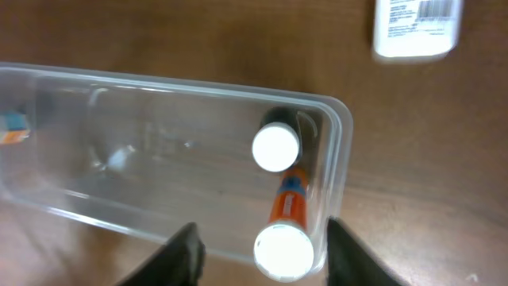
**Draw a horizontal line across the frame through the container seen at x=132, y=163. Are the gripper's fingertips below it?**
Yes.

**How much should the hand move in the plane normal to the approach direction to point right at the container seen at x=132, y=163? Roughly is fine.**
Shift 15 cm to the left and 9 cm down.

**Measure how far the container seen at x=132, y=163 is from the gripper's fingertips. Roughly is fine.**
Close to 28 cm.

